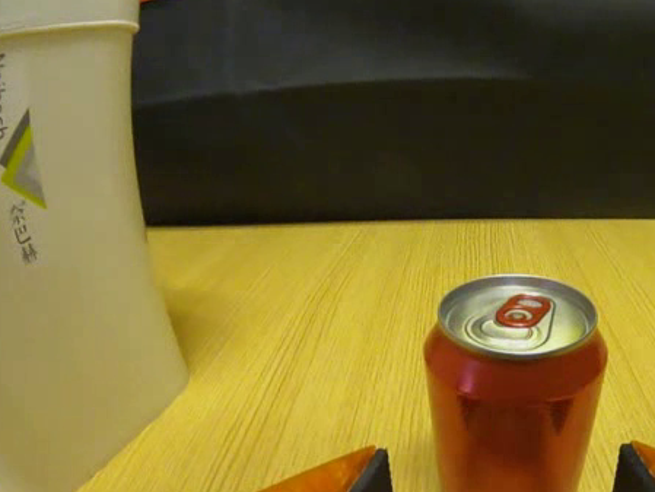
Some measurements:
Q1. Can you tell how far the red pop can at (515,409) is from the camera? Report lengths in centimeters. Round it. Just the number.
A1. 12

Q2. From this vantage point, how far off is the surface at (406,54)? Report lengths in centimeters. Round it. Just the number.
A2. 44

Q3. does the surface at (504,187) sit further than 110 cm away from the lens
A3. no

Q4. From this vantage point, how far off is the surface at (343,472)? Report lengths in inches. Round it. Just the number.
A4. 5

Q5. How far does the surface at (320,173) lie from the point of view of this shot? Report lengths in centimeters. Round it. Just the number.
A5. 53

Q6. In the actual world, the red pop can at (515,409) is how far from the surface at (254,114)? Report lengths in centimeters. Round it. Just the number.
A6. 47

